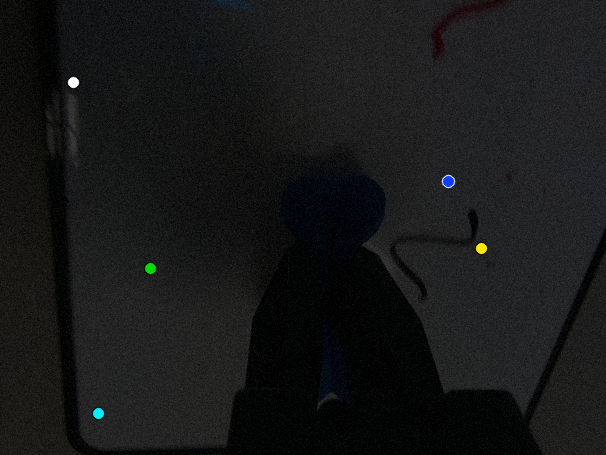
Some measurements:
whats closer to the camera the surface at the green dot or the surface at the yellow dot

surface at the green dot

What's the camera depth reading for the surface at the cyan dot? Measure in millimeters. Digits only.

145

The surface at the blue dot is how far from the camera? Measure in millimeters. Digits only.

141

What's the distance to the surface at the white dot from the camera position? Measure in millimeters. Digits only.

109

